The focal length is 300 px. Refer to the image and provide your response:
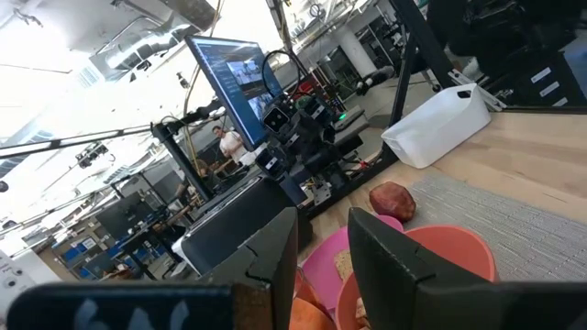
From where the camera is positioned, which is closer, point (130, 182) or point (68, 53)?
point (68, 53)

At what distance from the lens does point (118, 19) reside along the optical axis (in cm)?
309.8

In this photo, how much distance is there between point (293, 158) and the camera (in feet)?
1.895

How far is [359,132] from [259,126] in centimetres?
37.4

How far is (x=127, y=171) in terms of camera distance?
438.9 centimetres

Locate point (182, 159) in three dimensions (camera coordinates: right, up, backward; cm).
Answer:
(-49.8, 3.5, -129.2)

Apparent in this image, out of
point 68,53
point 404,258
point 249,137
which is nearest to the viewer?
point 404,258

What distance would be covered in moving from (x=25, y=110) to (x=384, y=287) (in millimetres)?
4353

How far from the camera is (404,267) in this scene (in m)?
0.064

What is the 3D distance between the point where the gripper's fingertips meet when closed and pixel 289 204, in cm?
53.6

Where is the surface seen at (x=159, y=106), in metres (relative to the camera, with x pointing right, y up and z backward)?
(-1.951, 0.871, -4.208)

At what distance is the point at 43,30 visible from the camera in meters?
2.697

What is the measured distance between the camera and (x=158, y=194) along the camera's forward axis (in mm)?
4467

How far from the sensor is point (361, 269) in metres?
0.089

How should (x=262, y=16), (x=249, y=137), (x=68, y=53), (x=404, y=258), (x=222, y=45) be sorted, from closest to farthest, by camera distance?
(x=404, y=258) < (x=249, y=137) < (x=222, y=45) < (x=68, y=53) < (x=262, y=16)

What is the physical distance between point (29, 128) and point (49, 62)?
3.086 feet

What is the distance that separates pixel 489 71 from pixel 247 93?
770mm

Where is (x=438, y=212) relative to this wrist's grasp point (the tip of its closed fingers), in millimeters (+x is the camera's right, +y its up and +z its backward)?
(205, -48, -336)

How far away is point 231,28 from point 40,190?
348.3cm

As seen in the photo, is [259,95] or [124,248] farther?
[124,248]

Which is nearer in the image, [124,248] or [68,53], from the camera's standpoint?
[68,53]

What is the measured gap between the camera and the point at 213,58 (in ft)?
3.353

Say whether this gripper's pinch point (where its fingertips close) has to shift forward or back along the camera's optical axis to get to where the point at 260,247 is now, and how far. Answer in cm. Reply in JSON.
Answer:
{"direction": "back", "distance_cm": 3.7}

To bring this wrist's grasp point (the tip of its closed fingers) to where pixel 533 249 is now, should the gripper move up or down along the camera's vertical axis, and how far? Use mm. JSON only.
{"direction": "down", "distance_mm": 62}

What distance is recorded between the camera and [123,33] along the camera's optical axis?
3.237 m

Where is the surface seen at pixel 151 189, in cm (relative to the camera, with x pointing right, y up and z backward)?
(-216.7, -32.0, -443.9)

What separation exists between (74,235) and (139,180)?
112.8 centimetres
